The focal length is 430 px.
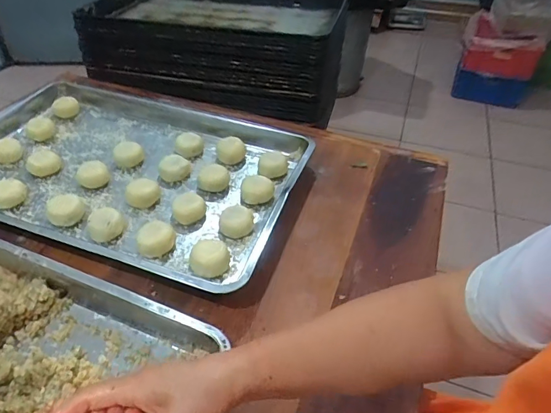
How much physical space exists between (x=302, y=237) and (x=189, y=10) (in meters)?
0.82

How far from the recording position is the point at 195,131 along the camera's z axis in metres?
0.85

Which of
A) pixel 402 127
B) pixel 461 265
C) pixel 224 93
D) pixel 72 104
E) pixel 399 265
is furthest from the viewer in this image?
pixel 402 127

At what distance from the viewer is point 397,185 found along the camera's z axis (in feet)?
2.49

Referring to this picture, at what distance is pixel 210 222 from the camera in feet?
2.17

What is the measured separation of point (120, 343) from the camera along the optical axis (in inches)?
19.29

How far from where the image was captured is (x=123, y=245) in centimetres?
62.1

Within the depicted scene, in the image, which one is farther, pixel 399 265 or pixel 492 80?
pixel 492 80

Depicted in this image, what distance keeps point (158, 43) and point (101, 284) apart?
0.68 meters

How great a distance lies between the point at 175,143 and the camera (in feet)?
2.71

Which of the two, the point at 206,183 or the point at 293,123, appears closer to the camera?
the point at 206,183

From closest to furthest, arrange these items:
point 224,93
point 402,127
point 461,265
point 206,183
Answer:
point 206,183 → point 224,93 → point 461,265 → point 402,127

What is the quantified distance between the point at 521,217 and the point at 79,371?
6.252ft

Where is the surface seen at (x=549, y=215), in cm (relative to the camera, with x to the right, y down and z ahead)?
(113.1, 3.5, 187.7)

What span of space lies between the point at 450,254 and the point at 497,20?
108.9cm

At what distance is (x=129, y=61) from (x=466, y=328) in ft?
3.09

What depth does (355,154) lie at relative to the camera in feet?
2.67

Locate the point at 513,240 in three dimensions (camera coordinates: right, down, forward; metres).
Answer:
(0.999, 0.143, 1.894)

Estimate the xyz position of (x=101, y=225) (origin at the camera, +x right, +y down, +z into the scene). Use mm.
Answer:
(-257, 28, 610)

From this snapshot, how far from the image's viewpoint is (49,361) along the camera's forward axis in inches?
18.42

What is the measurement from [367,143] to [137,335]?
56.4cm

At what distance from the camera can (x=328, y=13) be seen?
1.11 meters

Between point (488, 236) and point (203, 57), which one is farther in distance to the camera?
point (488, 236)
